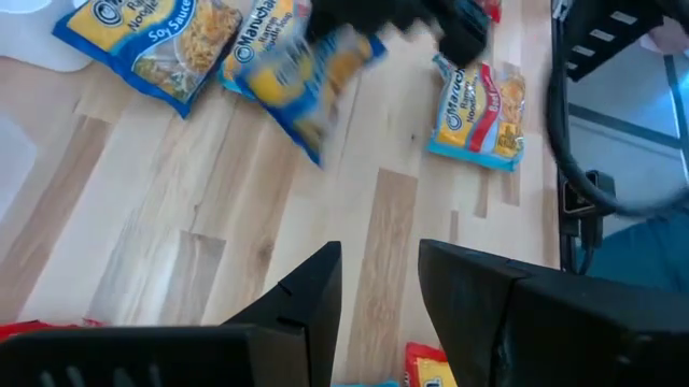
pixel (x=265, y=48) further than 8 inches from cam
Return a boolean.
True
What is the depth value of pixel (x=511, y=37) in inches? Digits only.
20.4
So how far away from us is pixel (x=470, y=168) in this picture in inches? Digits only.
16.4
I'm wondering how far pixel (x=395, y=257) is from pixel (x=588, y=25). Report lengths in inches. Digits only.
26.9
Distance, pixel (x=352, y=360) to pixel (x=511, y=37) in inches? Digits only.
19.7
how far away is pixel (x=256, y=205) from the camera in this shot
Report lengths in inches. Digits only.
13.3
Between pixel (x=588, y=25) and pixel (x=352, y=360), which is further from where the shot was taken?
pixel (x=588, y=25)
